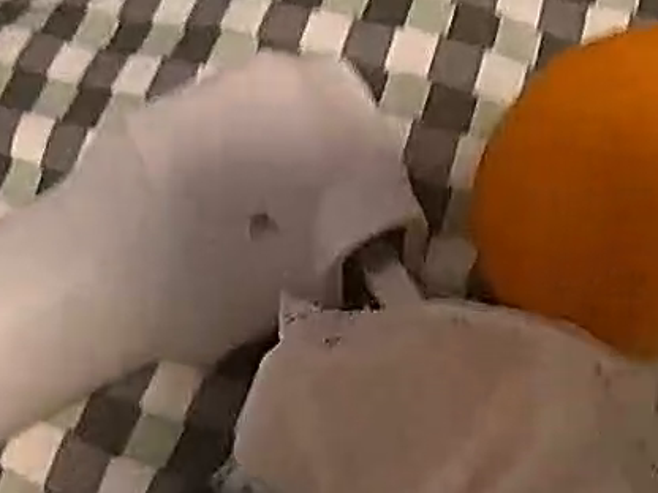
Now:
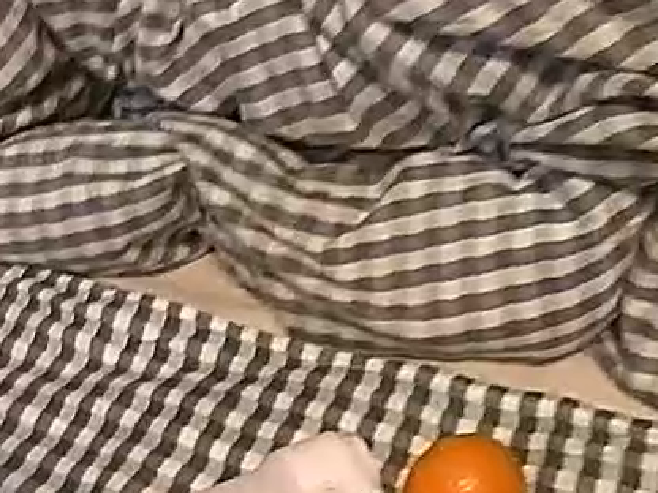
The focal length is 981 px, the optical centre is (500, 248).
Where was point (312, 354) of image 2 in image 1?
out of view
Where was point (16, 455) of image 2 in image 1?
out of view
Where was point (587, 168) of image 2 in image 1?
out of view
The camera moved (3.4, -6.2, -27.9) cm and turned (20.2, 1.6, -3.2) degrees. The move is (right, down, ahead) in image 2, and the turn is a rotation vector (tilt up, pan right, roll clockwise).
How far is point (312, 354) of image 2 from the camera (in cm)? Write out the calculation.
In image 1: out of view, so can't triangulate
Estimated depth ≈ 51.8 cm
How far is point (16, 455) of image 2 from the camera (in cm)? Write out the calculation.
In image 1: out of view, so can't triangulate
Estimated depth ≈ 45.3 cm
